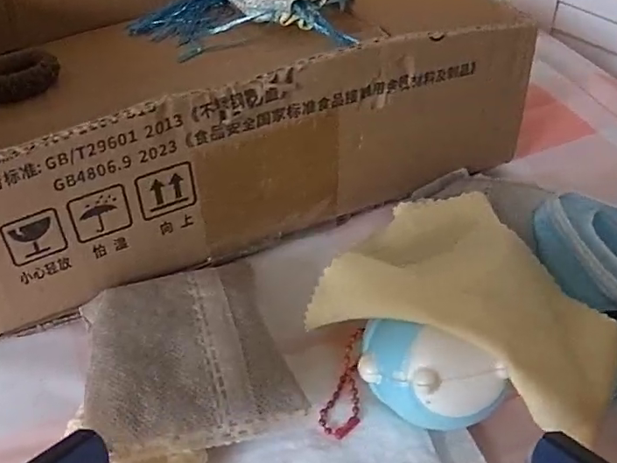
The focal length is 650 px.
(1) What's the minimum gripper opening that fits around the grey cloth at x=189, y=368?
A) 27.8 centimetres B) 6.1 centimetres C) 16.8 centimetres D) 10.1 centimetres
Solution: B) 6.1 centimetres
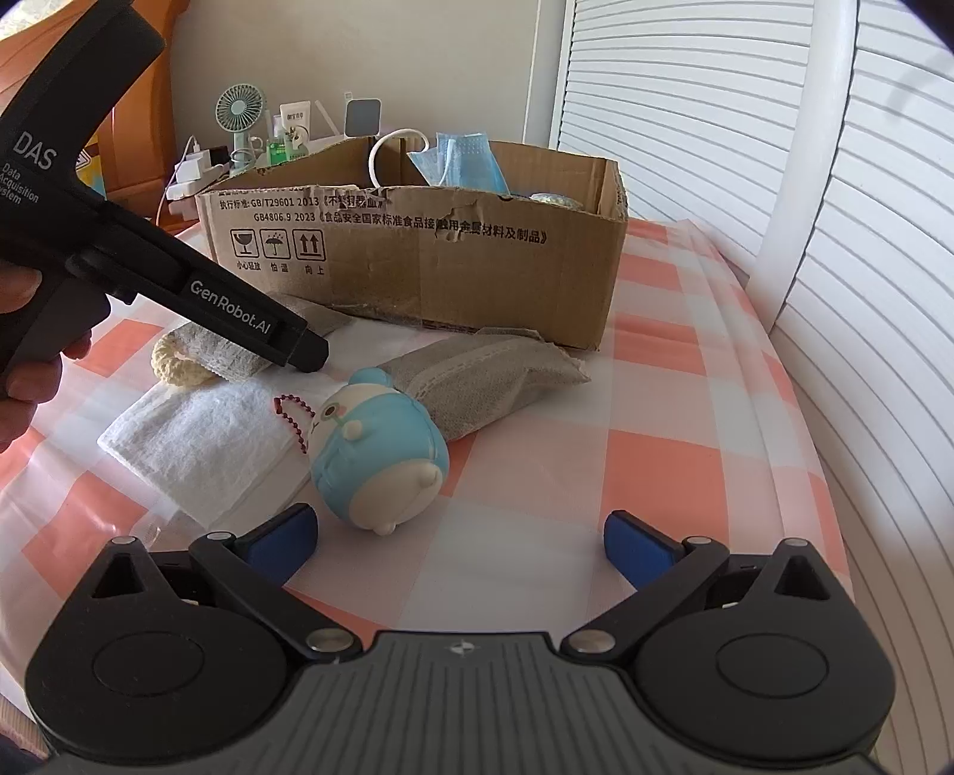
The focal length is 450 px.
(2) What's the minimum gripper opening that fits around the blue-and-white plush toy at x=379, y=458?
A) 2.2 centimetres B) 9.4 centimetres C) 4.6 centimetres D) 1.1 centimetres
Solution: C) 4.6 centimetres
